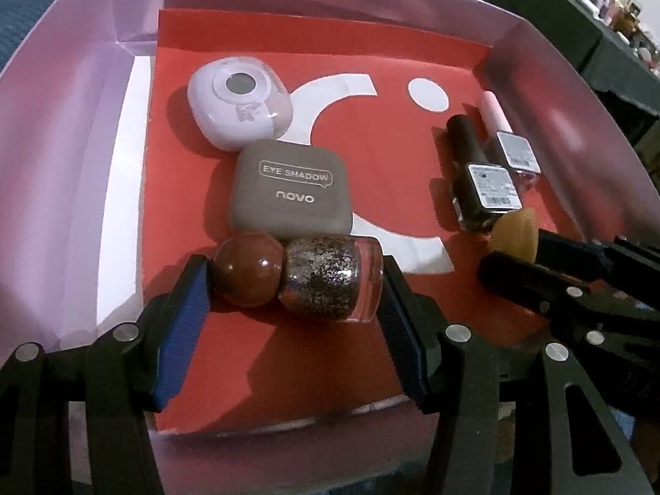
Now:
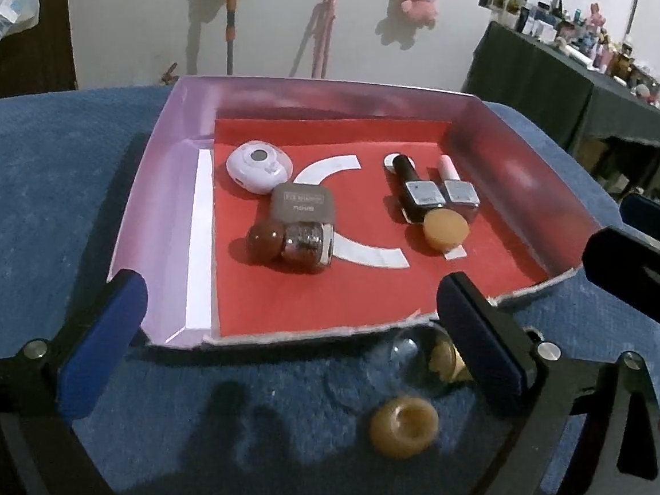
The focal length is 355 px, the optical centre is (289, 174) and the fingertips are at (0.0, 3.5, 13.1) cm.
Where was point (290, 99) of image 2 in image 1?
out of view
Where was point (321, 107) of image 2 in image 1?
out of view
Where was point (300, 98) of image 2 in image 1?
out of view
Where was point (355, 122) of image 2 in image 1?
[364, 26]
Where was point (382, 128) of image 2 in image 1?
[401, 39]
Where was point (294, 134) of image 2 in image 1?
[277, 36]
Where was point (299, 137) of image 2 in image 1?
[285, 39]
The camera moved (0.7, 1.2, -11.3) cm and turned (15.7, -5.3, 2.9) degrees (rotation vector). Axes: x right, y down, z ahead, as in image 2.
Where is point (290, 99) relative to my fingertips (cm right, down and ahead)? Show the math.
Match in image 1: out of view, so can't triangulate
Depth ~ 32.7 cm
Right of the camera = (x - centre x) * depth / focal length = (290 - 289) * 32.7 / 355 = 0.1 cm
Down from the camera = (y - centre y) * depth / focal length = (99 - 174) * 32.7 / 355 = -6.9 cm
From the fingertips = (right, down, depth) - fingertips = (0.1, -6.9, 32.7) - (0.0, 3.5, 13.1) = (0.1, -10.4, 19.6) cm
Between the fingers? no
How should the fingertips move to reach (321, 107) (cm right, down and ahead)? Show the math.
Match in image 1: out of view, so can't triangulate
Depth ~ 33.6 cm
Right of the camera = (x - centre x) * depth / focal length = (321 - 289) * 33.6 / 355 = 3.0 cm
Down from the camera = (y - centre y) * depth / focal length = (107 - 174) * 33.6 / 355 = -6.3 cm
From the fingertips = (right, down, depth) - fingertips = (3.0, -6.3, 33.6) - (0.0, 3.5, 13.1) = (3.0, -9.8, 20.5) cm
Between the fingers? no
